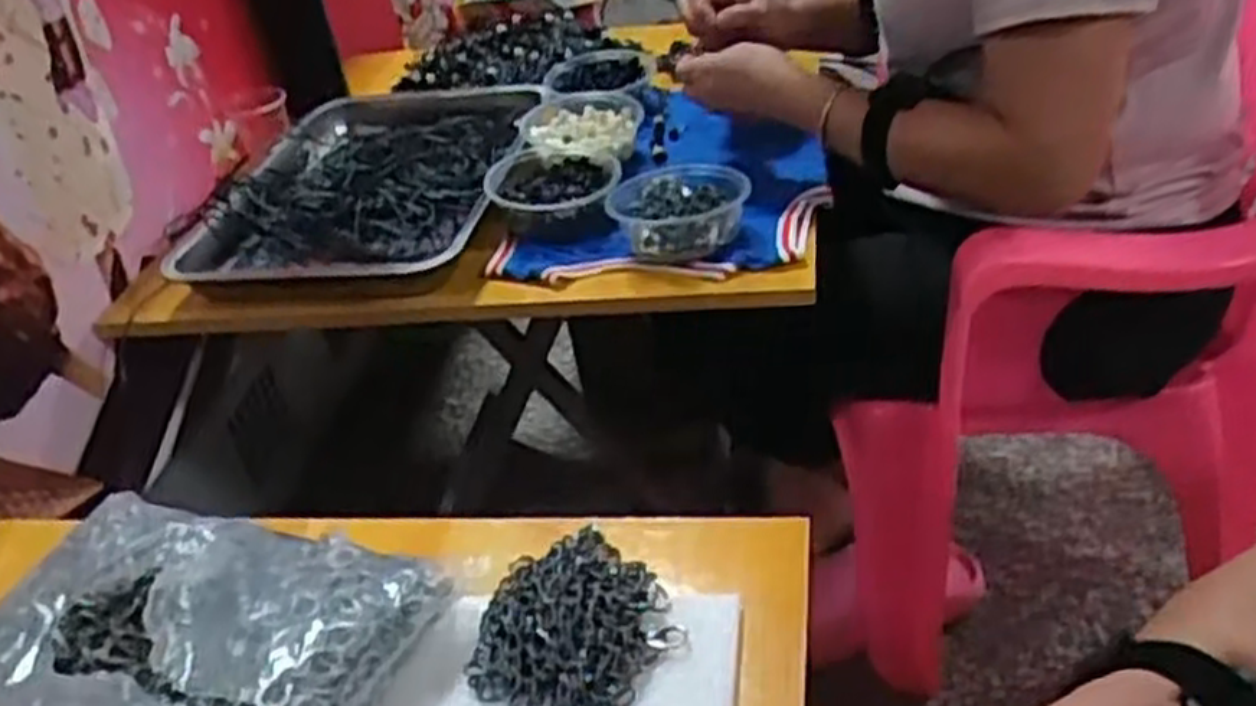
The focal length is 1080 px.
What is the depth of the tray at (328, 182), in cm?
103.2
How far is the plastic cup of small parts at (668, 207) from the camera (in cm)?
85.4
